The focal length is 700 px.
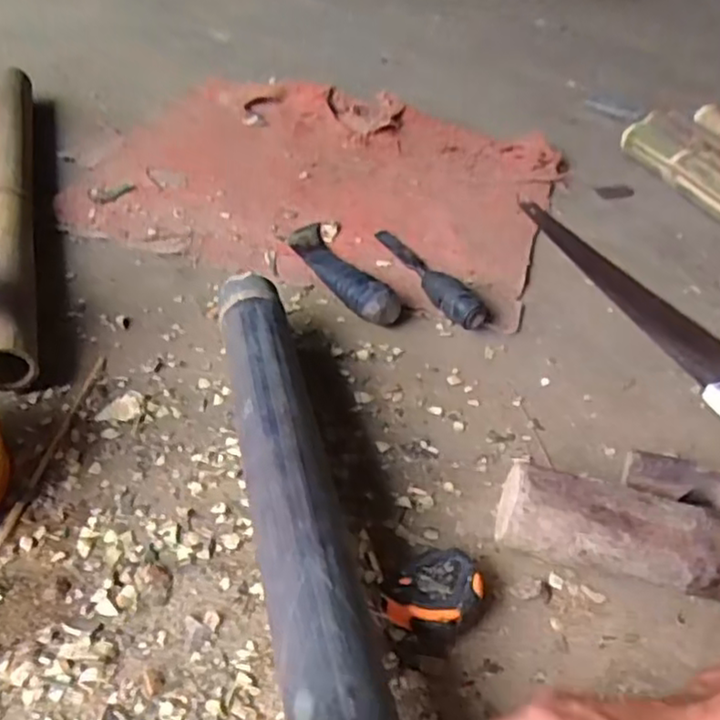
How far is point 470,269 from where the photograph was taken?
0.805 metres

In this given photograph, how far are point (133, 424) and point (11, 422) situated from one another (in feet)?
0.350

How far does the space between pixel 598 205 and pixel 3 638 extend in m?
0.839

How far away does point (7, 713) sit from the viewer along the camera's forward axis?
1.432ft

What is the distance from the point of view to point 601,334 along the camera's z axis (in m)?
0.751

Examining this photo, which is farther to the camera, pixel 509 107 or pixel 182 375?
pixel 509 107

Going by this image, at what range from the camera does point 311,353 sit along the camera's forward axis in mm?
693

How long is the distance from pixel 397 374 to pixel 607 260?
0.346 m

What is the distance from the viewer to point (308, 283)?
773 millimetres

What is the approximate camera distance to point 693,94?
123.9 centimetres

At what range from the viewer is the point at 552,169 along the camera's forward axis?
96.8 centimetres

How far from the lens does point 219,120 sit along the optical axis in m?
1.057

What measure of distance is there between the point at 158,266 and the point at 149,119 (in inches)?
14.88

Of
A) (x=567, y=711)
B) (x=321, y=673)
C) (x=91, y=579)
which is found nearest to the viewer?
(x=567, y=711)

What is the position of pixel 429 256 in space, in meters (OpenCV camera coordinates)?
(0.082, -0.122, 0.823)

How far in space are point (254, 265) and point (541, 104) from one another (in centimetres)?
70.8

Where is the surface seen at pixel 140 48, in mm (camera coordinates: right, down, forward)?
(-426, -604, 1353)

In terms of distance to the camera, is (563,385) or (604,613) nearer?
(604,613)

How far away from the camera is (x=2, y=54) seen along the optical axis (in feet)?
3.816

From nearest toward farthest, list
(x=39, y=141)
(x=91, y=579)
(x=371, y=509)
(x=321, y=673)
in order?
(x=321, y=673) → (x=91, y=579) → (x=371, y=509) → (x=39, y=141)

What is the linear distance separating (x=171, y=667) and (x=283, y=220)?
55.2 centimetres

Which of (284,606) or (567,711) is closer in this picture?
(567,711)

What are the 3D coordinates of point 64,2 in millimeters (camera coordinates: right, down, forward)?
(-625, -756, 1470)
